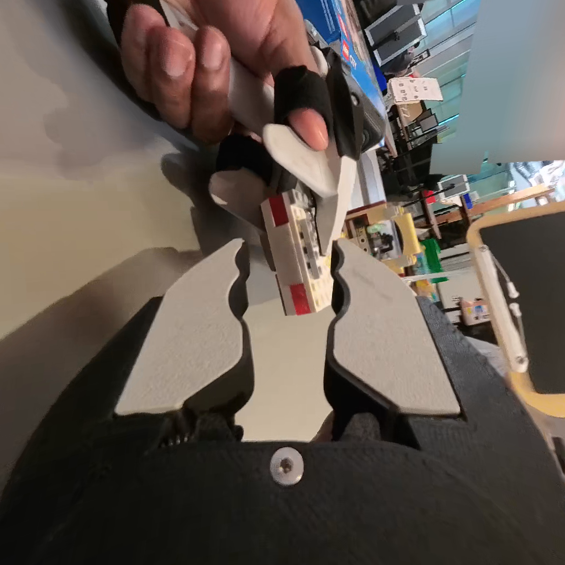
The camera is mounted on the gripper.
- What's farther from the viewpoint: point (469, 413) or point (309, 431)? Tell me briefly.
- Point (309, 431) is more distant.
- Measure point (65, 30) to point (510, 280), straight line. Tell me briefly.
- About 61.9 cm.
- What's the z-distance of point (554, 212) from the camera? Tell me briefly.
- I'd estimate 49.7 cm.
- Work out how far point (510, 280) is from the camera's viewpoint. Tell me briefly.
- Close to 49.0 cm.
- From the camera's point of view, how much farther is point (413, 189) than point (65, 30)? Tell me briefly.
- The gap is 367.0 cm.
